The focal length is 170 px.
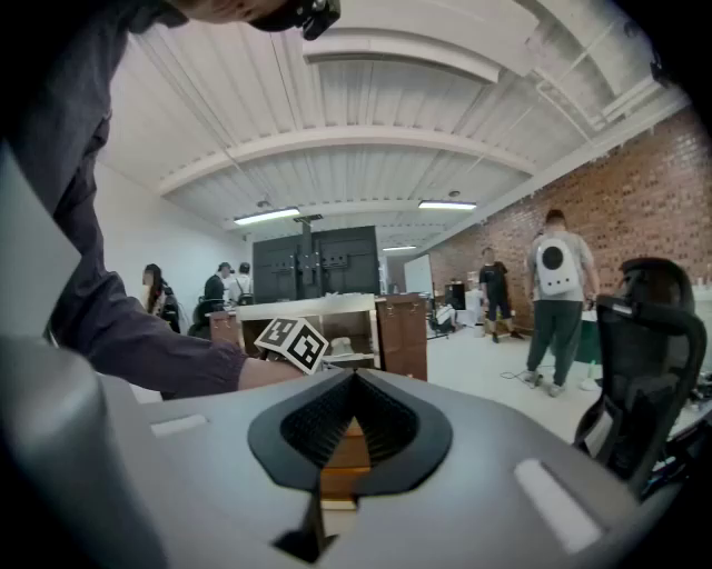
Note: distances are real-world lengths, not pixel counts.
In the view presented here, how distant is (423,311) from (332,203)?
3.12m

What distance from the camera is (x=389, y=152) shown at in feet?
6.45

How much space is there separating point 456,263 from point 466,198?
6.302ft

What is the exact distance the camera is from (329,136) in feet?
4.62

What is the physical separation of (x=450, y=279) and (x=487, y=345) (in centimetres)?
276.6

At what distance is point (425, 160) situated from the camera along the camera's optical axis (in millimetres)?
2123

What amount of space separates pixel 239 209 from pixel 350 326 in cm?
303.9

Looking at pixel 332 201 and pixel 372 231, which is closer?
pixel 372 231

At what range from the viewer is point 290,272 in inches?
55.59

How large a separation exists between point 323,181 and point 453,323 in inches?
147.96

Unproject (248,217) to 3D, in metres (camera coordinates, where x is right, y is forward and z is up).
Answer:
(-1.770, 2.327, 1.104)

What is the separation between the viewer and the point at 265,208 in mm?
2786

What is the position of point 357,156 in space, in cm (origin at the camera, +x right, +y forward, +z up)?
(-1.0, 199.9, 179.9)

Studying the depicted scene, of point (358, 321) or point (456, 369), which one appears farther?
point (456, 369)

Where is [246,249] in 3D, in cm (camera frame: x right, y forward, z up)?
(-266.5, 353.5, 86.0)

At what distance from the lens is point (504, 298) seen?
2.43 m

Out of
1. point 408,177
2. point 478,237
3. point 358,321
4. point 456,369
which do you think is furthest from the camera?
point 478,237

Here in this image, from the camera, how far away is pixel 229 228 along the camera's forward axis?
2.83 m

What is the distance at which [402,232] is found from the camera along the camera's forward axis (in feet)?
14.75

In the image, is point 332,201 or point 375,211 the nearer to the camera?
point 332,201

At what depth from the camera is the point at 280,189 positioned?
7.989 feet

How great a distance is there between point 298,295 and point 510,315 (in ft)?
11.22

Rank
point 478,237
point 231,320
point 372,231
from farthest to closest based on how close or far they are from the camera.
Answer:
point 478,237 → point 372,231 → point 231,320
